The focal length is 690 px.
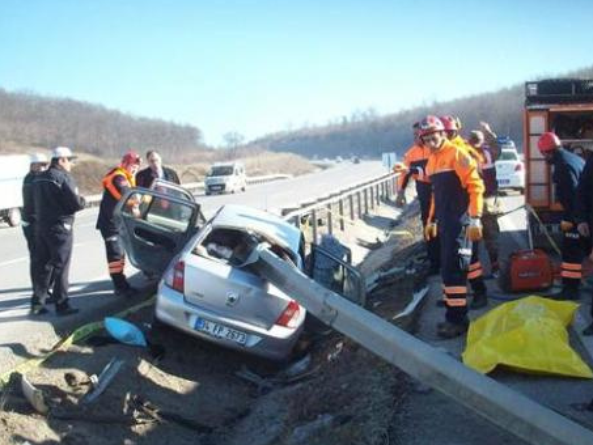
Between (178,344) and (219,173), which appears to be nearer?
(178,344)

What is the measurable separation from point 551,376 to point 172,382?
11.1 feet

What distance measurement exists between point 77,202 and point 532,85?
24.6ft

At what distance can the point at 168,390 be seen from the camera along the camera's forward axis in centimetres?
627

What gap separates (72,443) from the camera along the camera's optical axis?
5064mm

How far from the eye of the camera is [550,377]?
4.79 metres

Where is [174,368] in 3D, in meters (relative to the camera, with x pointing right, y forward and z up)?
(-1.17, 6.70, -1.41)

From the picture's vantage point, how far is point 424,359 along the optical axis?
3.66 metres

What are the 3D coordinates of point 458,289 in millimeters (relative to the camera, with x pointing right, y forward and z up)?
(1408, 5915, -585)

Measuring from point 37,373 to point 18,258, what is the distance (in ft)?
27.2

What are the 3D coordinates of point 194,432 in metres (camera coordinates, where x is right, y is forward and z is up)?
(-0.85, 5.77, -1.75)

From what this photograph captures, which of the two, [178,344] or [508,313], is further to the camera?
[178,344]

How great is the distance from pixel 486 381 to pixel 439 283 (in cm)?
508

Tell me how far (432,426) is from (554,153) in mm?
4044

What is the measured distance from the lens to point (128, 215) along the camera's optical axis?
776 centimetres

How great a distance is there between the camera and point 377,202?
72.7 feet

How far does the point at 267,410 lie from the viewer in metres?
6.03

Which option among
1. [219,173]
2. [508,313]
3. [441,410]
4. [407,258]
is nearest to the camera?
[441,410]

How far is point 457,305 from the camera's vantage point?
234 inches

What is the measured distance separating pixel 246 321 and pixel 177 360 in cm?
102

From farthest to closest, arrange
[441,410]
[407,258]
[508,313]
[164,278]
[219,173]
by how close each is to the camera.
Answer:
[219,173]
[407,258]
[164,278]
[508,313]
[441,410]

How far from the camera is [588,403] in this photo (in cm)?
427

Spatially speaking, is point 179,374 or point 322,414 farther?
point 179,374
